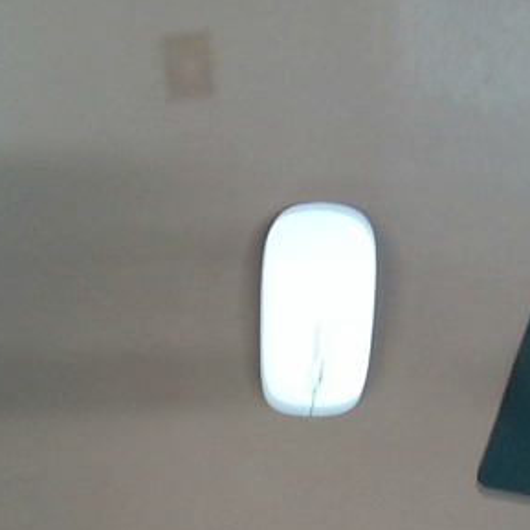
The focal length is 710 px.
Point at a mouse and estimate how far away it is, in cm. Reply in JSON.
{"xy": [320, 309], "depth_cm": 37.2}
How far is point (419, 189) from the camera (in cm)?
36.9
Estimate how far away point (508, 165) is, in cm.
36.5
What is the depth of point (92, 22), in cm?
33.7
